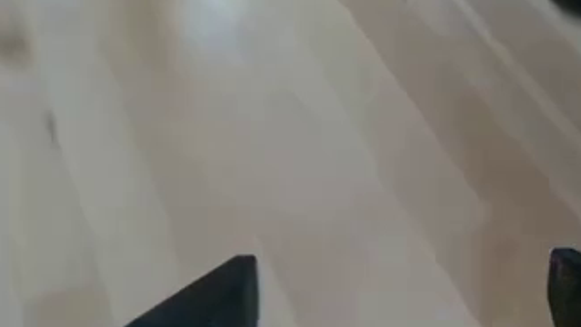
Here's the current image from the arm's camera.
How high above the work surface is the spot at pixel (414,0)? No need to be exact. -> 0 in
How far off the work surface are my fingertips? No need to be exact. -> 9 in
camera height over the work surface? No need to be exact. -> 13 in
